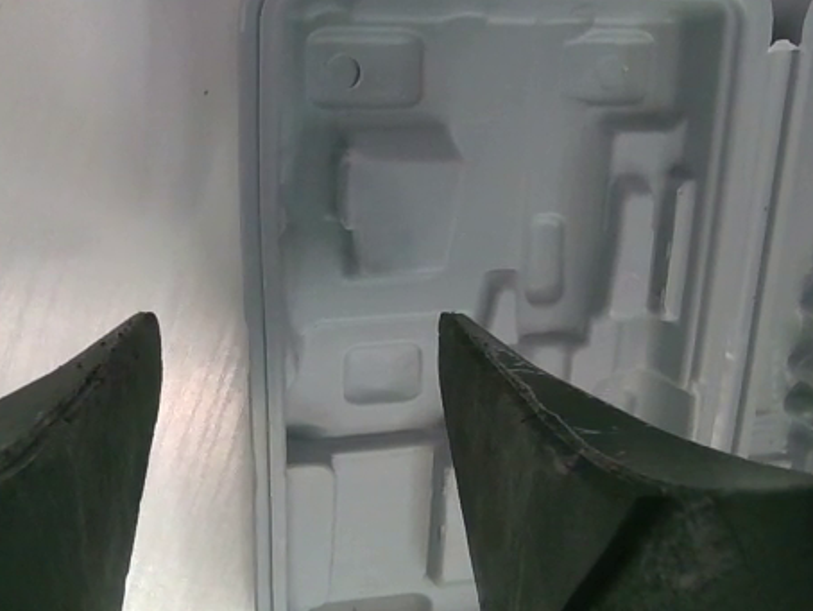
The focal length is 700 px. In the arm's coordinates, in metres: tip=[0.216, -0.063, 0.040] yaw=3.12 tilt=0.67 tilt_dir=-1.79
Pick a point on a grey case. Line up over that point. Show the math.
Grey case: at (579, 154)
Spot straight below the gripper: (289, 312)
Error right in the image ≈ 0.073 m
Error up in the image ≈ 0.035 m
Image right, in the arm's axes = (cos(yaw), sin(yaw)) = (cos(3.12), sin(3.12)) = (-1.000, 0.022)
Image up, in the arm's axes = (-sin(yaw), cos(yaw)) = (-0.022, -1.000)
Move = error right × image right + error up × image up = 0.073 × (-1.000, 0.022) + 0.035 × (-0.022, -1.000) = (-0.074, -0.033) m
Target = tip + move = (0.216, -0.063) + (-0.074, -0.033) = (0.142, -0.096) m
Distance to move = √((-0.074)² + (-0.033)²) = 0.081 m
Lined up already (within 0.02 m)? 0.081 ≥ 0.02, so no
